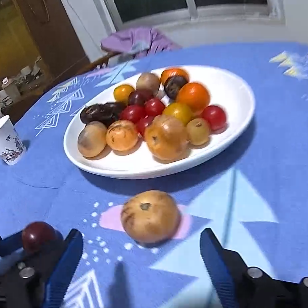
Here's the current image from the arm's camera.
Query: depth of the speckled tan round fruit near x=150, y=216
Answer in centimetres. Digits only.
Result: 15.2
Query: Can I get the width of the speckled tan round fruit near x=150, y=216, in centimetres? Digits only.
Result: 4.7
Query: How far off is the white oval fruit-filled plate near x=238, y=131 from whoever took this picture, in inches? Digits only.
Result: 6.8
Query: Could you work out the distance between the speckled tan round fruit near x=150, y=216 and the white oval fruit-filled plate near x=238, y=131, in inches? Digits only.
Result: 4.4
